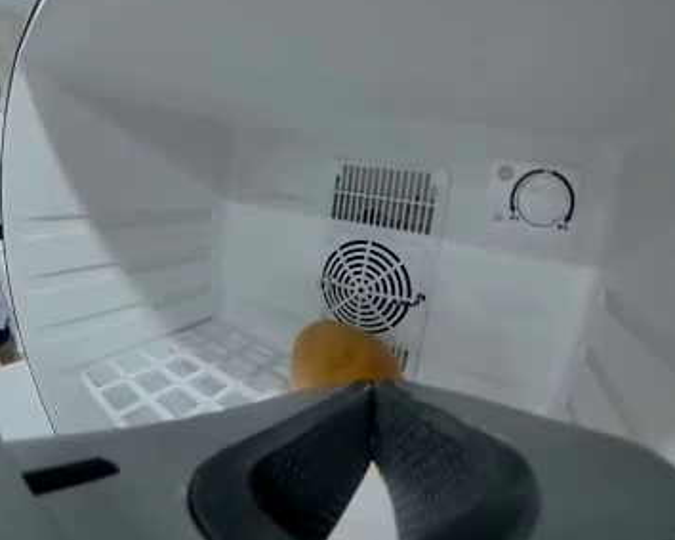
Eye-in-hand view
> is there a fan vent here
Yes
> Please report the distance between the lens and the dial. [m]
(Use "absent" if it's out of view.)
Roughly 0.170 m
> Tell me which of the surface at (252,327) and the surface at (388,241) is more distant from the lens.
The surface at (252,327)
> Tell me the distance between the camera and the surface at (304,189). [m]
Roughly 0.261 m
